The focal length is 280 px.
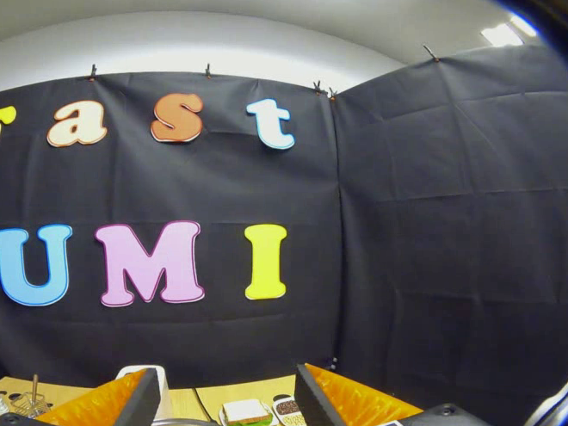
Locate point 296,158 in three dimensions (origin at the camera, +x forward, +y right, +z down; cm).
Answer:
(124.3, 6.4, -27.9)

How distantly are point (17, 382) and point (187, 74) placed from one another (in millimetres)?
1703

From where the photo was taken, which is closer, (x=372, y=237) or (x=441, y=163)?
(x=441, y=163)

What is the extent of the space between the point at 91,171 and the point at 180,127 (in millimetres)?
420

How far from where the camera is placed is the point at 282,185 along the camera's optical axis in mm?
1175

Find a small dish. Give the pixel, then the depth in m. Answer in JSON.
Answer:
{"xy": [287, 410], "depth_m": 0.560}

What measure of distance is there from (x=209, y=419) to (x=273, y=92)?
157.8 cm

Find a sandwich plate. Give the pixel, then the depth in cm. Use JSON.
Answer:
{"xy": [246, 414], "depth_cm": 50.7}

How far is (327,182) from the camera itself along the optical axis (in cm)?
128.0

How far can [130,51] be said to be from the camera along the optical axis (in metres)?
1.059

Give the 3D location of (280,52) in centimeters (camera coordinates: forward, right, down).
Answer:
(158.6, 5.5, -123.5)

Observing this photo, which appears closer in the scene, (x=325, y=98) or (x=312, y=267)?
(x=312, y=267)

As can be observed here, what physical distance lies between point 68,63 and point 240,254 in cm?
140.4

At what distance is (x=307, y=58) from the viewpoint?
165.6cm

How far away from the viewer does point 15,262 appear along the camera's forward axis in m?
0.617

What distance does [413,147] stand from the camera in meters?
1.018

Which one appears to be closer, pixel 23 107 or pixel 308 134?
pixel 23 107

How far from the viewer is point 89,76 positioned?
2.914ft

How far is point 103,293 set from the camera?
0.764 meters
